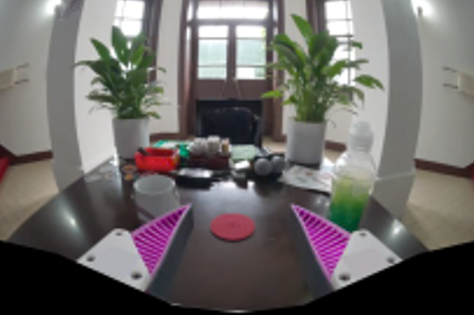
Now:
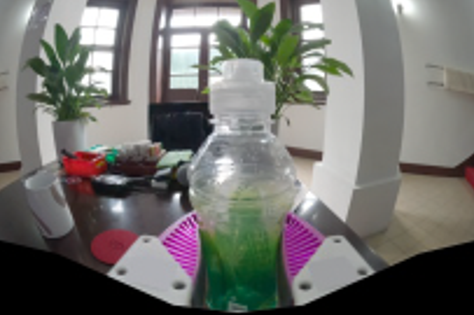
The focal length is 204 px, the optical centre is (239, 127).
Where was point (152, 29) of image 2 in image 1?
[180, 20]
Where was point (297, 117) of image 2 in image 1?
hidden
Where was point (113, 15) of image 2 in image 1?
[138, 6]
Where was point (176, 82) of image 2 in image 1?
[204, 73]
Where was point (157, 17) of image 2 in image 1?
[185, 9]
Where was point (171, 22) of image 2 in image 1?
[198, 13]
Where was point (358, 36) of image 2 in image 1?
[385, 45]
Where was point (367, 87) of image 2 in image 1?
[391, 92]
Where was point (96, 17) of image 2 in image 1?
[122, 8]
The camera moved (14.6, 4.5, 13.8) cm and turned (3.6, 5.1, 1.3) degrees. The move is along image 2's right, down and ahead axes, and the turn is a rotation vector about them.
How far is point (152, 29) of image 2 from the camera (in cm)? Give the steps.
Match in image 1: (180, 20)
Lens distortion: too large to triangulate
Depth by eye: about 302.3 cm
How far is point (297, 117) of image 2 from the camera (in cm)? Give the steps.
Match in image 1: hidden, so can't triangulate
Depth by eye: about 343.1 cm
